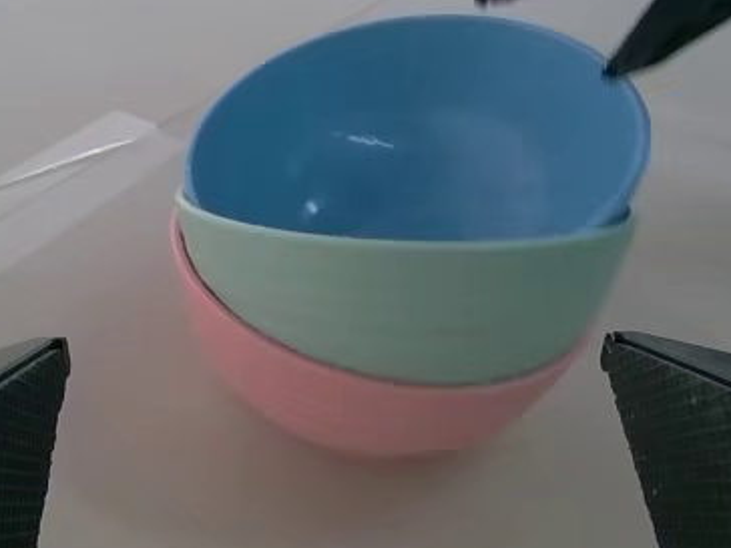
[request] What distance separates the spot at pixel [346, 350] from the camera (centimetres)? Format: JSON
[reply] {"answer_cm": 19.7}
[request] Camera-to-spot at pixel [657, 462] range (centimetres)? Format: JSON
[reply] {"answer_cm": 9.5}
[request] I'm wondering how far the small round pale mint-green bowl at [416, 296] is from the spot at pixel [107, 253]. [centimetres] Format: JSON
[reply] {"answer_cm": 18.9}
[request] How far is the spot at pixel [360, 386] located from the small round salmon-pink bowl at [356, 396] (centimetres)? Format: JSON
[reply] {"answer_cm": 0.4}
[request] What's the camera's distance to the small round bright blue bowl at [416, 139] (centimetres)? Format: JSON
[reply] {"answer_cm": 29.2}
